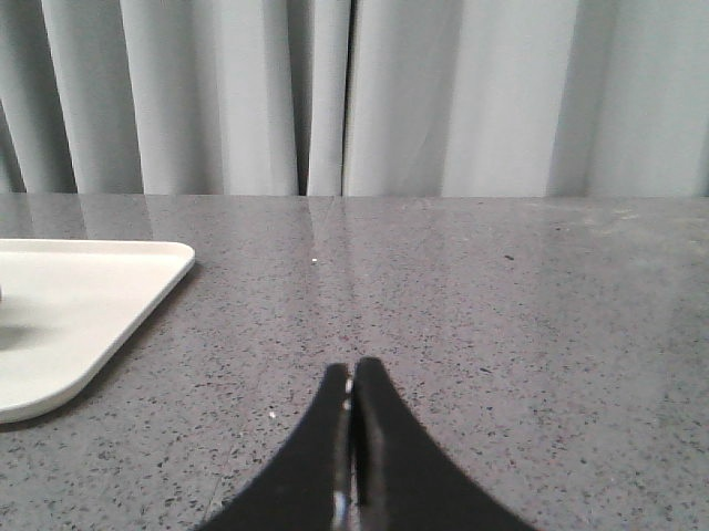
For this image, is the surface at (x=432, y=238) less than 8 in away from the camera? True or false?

false

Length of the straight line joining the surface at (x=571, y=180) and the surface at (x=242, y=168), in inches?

15.1 in

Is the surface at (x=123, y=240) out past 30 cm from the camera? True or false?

true

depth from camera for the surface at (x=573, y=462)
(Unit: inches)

9.3 in

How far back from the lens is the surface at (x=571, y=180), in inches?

25.0 in

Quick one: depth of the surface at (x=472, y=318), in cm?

35.8 cm

